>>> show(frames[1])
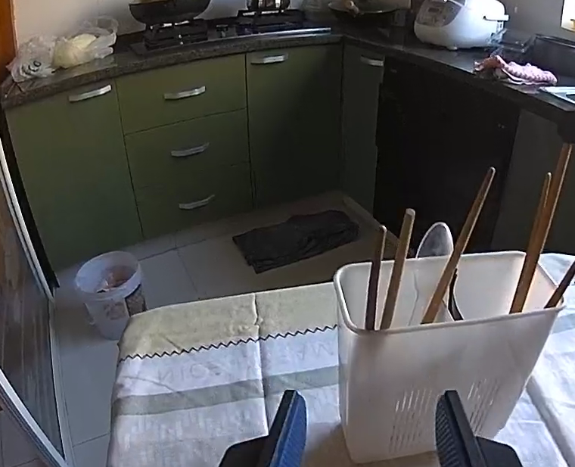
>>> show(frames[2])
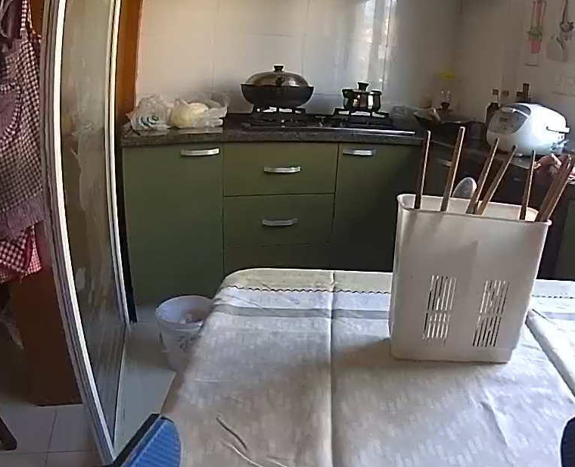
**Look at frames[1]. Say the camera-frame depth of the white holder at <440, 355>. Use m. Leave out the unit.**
0.3

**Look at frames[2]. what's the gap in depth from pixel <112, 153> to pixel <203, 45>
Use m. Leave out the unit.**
0.5

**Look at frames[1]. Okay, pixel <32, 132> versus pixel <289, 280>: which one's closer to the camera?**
pixel <32, 132>

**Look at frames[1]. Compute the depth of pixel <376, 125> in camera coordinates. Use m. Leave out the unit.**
1.7

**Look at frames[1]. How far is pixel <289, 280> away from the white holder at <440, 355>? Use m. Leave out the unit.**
1.4

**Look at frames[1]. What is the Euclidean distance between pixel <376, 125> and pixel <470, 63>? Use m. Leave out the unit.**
0.5

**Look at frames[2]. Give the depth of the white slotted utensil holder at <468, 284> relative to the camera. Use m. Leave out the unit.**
0.4

